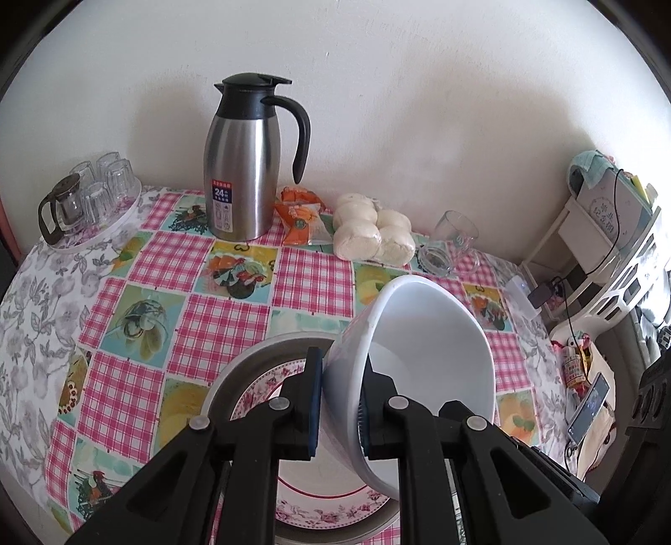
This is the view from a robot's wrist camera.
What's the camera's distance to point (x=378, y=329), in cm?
approximately 16.3 centimeters
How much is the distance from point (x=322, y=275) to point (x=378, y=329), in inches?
approximately 10.2 inches
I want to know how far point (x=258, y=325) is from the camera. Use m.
approximately 0.334 meters
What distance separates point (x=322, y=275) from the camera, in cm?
approximately 41.3 centimeters
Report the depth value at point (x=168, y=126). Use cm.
approximately 38.0 centimeters
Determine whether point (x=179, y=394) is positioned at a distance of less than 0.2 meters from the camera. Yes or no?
no
